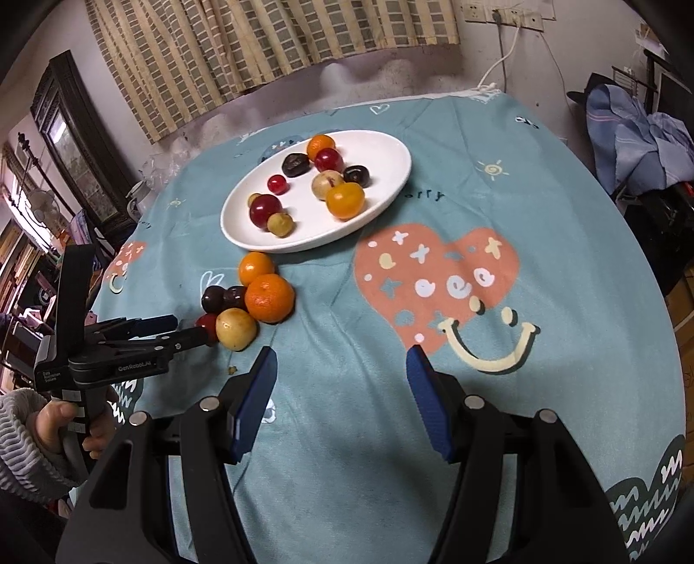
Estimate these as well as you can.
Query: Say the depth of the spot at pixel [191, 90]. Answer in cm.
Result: around 80.4 cm
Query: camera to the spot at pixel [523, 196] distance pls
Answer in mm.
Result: around 226 mm
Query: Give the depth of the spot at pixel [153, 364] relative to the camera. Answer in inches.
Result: around 6.1 in
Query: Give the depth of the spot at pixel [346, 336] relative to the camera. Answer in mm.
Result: around 209 mm
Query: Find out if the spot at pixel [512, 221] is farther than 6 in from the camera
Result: yes
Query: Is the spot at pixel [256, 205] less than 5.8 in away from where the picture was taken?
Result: no
